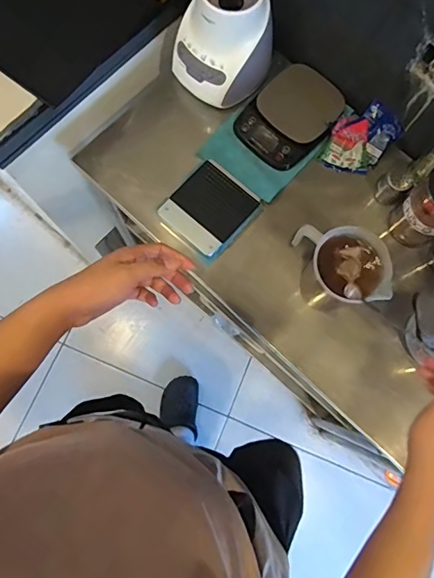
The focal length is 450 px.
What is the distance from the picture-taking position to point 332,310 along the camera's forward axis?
79.8 cm

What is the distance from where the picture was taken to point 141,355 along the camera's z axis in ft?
4.961

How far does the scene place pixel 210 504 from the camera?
15.76 inches

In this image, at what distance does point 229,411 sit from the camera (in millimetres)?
1450

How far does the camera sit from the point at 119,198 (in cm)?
84.2

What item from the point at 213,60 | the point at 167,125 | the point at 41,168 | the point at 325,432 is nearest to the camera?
the point at 213,60

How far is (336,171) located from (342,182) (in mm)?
24

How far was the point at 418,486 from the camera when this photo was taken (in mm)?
412

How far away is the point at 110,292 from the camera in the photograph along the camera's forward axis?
474mm

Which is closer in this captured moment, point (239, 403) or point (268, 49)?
point (268, 49)

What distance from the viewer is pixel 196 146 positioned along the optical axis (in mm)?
858

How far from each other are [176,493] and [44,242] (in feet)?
4.726

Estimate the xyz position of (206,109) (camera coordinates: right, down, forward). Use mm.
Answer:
(-21, -350, 854)

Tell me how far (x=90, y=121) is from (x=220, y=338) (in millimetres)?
807

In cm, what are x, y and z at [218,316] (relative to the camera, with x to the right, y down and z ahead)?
(0.5, 7.6, 125.6)

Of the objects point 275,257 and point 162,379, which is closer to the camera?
point 275,257

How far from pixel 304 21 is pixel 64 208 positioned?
68.5cm

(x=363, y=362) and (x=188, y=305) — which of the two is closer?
(x=363, y=362)

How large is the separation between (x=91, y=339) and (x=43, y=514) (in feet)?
4.061

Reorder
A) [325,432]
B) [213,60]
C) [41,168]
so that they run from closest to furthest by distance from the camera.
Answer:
[213,60] < [41,168] < [325,432]

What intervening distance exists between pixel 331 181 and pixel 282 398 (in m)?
0.839

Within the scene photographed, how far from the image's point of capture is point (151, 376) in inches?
59.43

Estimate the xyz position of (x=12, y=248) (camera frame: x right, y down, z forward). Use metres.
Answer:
(-0.737, -0.147, 1.620)
